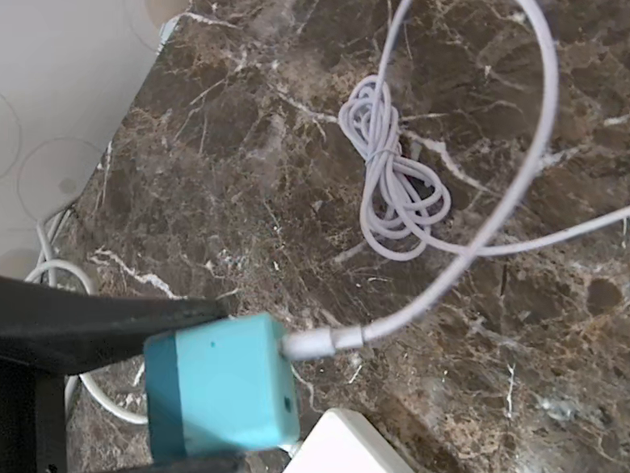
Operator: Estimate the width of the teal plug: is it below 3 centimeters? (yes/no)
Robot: no
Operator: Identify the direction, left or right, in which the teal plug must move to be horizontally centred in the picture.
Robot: right
